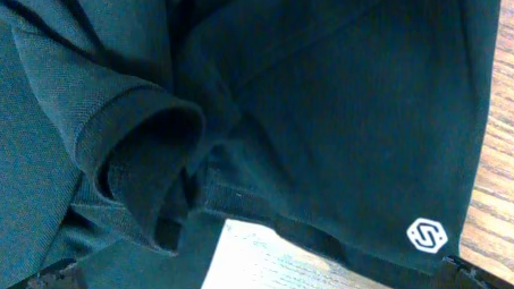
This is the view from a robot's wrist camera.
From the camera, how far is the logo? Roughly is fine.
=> The camera sees the logo at a depth of 19 centimetres.
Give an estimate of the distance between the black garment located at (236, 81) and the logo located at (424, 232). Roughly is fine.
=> As the crow flies, the black garment located at (236, 81) to the logo located at (424, 232) is 12 centimetres.
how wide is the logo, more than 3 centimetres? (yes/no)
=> No.
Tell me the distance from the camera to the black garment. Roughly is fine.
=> From the viewpoint of this photo, the black garment is 18 centimetres away.
